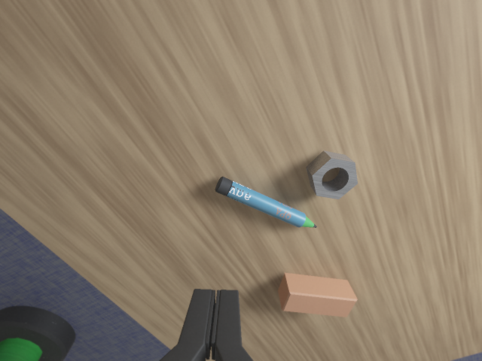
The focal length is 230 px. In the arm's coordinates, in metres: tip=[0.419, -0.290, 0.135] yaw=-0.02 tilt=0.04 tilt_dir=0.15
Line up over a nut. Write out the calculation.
Nut: at (339, 181)
Where the gripper would land: (223, 206)
Gap right in the image ≈ 0.093 m
Gap up in the image ≈ 0.030 m
Image right, in the arm's axes = (cos(yaw), sin(yaw)) = (cos(-0.02), sin(-0.02)) = (1.000, -0.020)
Image up, in the arm's axes = (-sin(yaw), cos(yaw)) = (0.020, 1.000)
Move = gap right * image right + gap up * image up = 0.093 * (1.000, -0.020) + 0.030 * (0.020, 1.000) = (0.094, 0.028) m
Target = tip + move = (0.419, -0.290) + (0.094, 0.028) = (0.513, -0.262) m
Length of the move = sqrt(0.094^2 + 0.028^2) = 0.098 m
Already lined up (within 0.02 m)? 0.098 >= 0.02, so no
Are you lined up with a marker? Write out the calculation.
Marker: at (262, 203)
Where the gripper would land: (223, 206)
Gap right in the image ≈ 0.032 m
Gap up in the image ≈ 0.012 m
Image right, in the arm's axes = (cos(yaw), sin(yaw)) = (cos(-0.02), sin(-0.02)) = (1.000, -0.020)
Image up, in the arm's axes = (-sin(yaw), cos(yaw)) = (0.020, 1.000)
Move = gap right * image right + gap up * image up = 0.032 * (1.000, -0.020) + 0.012 * (0.020, 1.000) = (0.032, 0.011) m
Target = tip + move = (0.419, -0.290) + (0.032, 0.011) = (0.451, -0.279) m
Length of the move = sqrt(0.032^2 + 0.011^2) = 0.034 m
Lined up (within 0.02 m)? 0.034 >= 0.02, so no
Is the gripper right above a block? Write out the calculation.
Block: at (316, 295)
Where the gripper would land: (223, 206)
Gap right in the image ≈ 0.090 m
Gap up in the image ≈ -0.083 m
Image right, in the arm's axes = (cos(yaw), sin(yaw)) = (cos(-0.02), sin(-0.02)) = (1.000, -0.020)
Image up, in the arm's axes = (-sin(yaw), cos(yaw)) = (0.020, 1.000)
Move = gap right * image right + gap up * image up = 0.090 * (1.000, -0.020) + (-0.083) * (0.020, 1.000) = (0.088, -0.085) m
Target = tip + move = (0.419, -0.290) + (0.088, -0.085) = (0.507, -0.375) m
Length of the move = sqrt(0.088^2 + (-0.085)^2) = 0.122 m
Lined up (within 0.02 m)? 0.122 >= 0.02, so no
